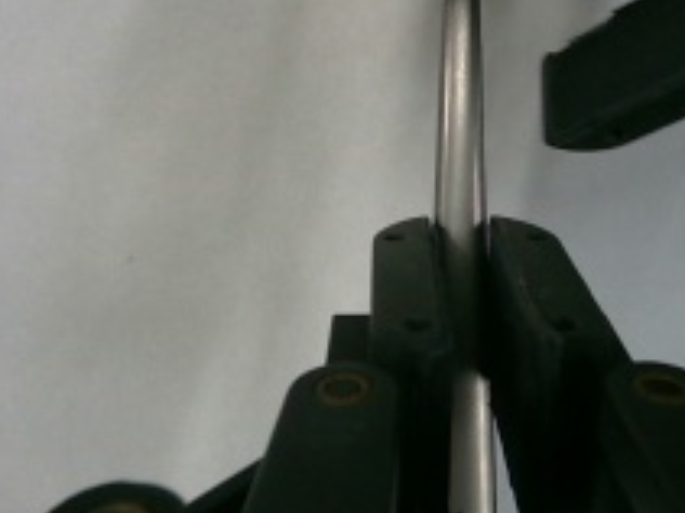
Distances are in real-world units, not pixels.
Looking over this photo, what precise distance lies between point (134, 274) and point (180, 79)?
4.5cm

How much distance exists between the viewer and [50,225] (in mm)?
162

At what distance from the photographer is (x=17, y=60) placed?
0.158 m

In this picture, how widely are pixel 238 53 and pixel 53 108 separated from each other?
4.2 cm

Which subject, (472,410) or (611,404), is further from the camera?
(472,410)

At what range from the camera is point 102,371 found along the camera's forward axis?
166mm

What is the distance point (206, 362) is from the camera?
16.7cm

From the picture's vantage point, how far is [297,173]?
0.535 ft

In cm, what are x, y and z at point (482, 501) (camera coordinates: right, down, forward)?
(1.7, 3.0, 8.7)

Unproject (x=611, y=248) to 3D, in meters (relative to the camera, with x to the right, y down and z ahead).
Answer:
(0.066, -0.002, 0.168)

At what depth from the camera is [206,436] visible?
0.554 feet

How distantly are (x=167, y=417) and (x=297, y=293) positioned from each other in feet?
0.135

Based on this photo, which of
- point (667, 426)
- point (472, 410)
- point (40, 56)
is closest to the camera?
point (667, 426)

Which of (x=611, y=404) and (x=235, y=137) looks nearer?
(x=611, y=404)

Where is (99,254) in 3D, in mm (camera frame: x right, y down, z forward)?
(-54, -1, 163)

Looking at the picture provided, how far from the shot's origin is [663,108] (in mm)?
110

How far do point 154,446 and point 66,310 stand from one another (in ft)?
0.122

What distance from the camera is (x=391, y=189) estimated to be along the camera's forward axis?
0.164 m

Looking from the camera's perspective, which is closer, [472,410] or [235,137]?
[472,410]

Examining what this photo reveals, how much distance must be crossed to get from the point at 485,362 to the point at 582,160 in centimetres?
9.4

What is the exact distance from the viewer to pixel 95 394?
167mm

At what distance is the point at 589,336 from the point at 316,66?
109 millimetres

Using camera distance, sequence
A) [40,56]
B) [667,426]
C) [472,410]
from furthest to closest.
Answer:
[40,56]
[472,410]
[667,426]
